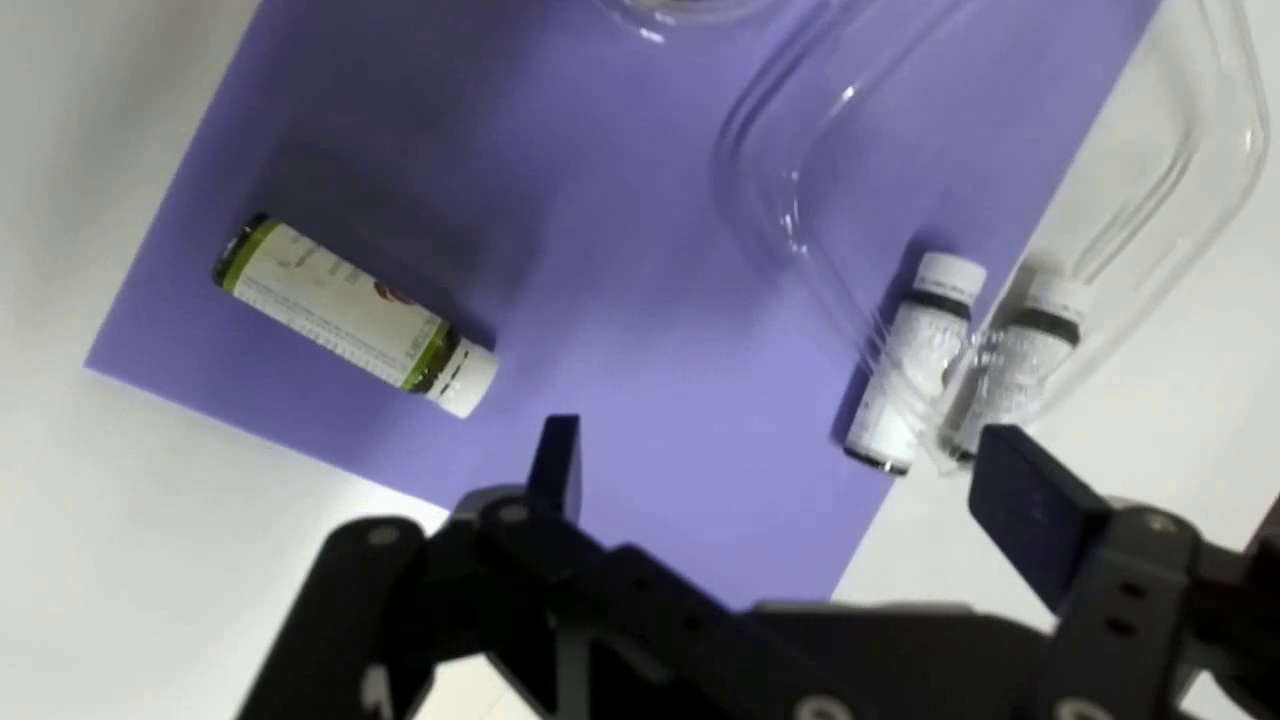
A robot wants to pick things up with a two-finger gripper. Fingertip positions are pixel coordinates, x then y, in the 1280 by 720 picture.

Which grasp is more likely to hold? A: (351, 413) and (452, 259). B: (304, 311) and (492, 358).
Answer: A

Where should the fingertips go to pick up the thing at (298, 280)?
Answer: [[326, 381], [412, 252]]

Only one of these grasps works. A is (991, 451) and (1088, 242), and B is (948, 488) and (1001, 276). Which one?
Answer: A

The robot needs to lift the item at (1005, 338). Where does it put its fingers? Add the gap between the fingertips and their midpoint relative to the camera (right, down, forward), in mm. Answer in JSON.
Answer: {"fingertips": [[965, 310], [1075, 371]], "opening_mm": 59, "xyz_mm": [145, -9, 281]}

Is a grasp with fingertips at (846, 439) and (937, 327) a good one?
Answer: No

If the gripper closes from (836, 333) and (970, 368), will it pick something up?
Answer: Yes

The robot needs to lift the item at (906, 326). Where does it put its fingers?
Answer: [[851, 472], [950, 245]]

